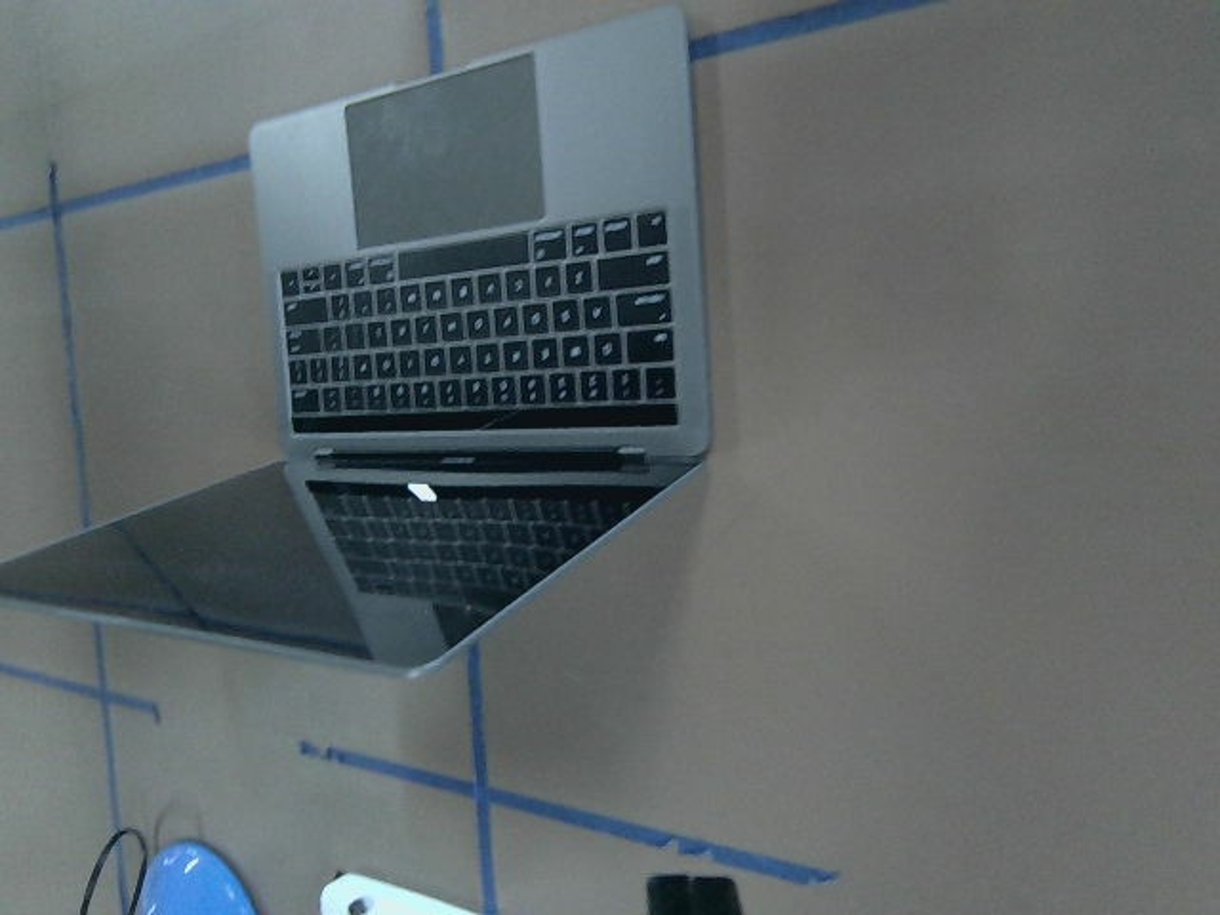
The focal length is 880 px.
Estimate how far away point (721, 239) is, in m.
0.414
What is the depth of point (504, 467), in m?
0.466
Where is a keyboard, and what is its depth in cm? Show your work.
Position in the image: (540, 328)
Opposite edges: (472, 243), (484, 426)
Span in pixels = sqrt((484 - 472)^2 + (426 - 243)^2) = 183 px
Actual span ≈ 9.9 cm
Distance from the camera = focal length * actual span / span in pixels = 880 * 9.9 / 183 = 47.6 cm
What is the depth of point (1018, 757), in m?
0.370
